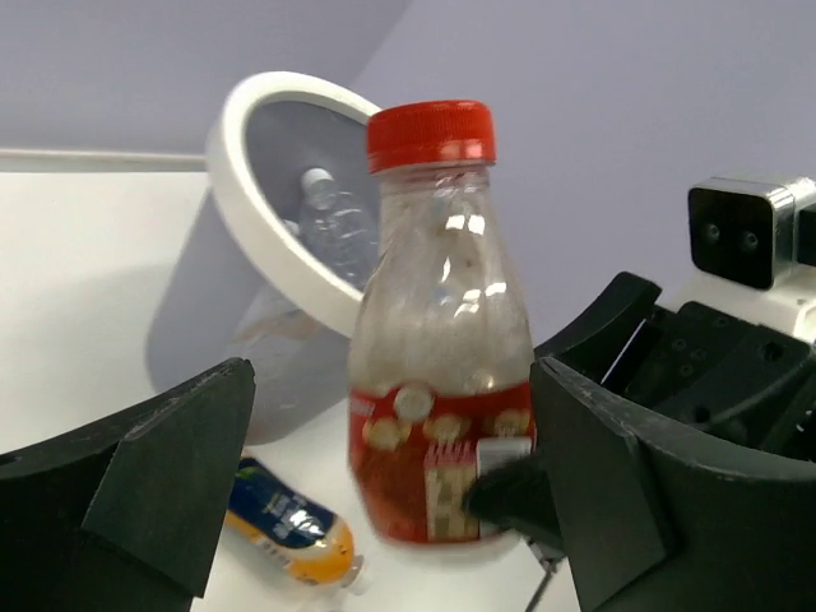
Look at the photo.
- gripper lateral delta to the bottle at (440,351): right by 0.015 meters
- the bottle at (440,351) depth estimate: 0.155 meters
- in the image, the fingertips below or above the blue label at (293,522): above
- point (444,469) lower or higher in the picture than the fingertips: lower
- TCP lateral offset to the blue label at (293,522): left by 0.095 meters
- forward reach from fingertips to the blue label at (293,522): 0.047 meters
